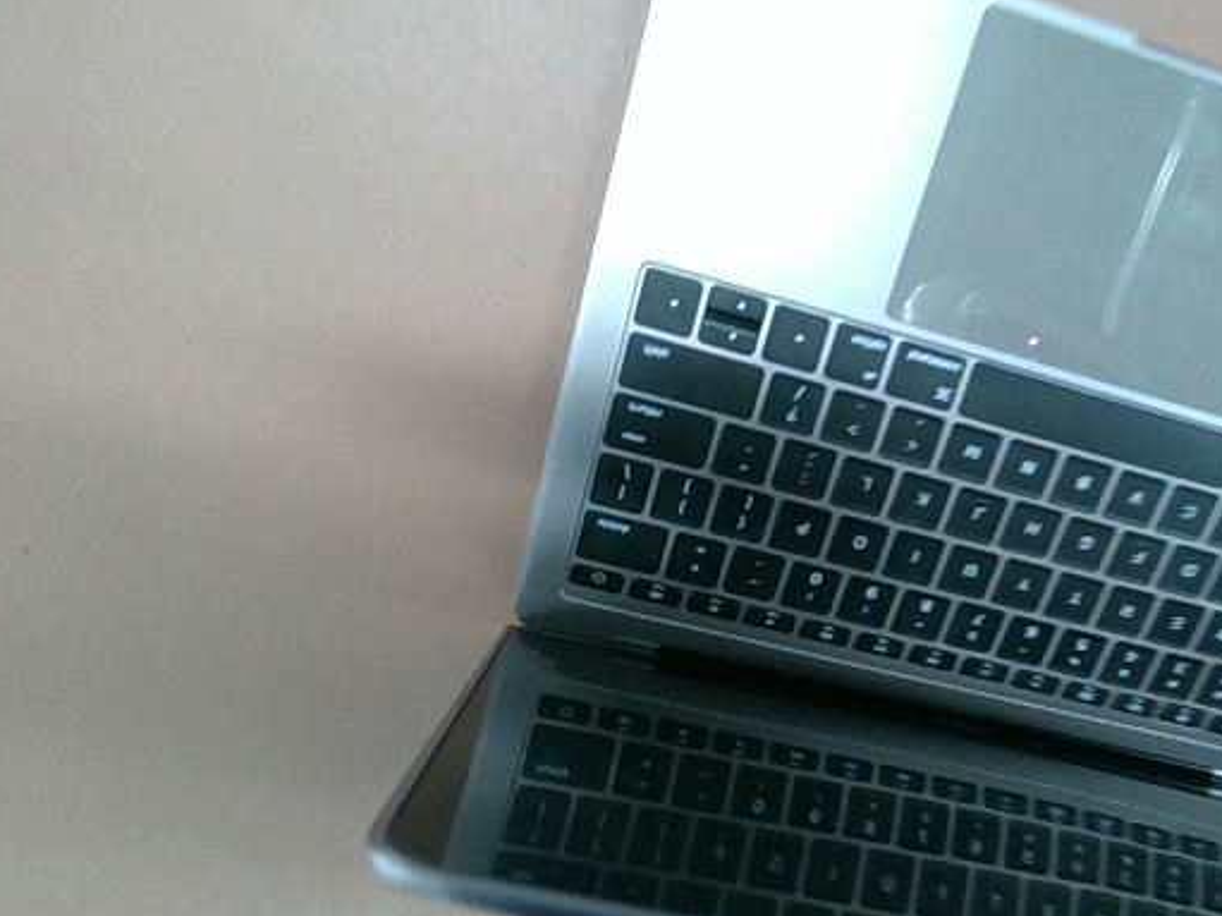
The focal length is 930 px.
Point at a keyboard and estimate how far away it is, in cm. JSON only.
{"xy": [823, 481], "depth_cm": 28.2}
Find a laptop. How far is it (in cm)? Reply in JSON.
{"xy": [1010, 422], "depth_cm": 27.9}
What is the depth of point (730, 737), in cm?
28.1
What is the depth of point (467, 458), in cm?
28.1
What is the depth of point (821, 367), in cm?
27.1
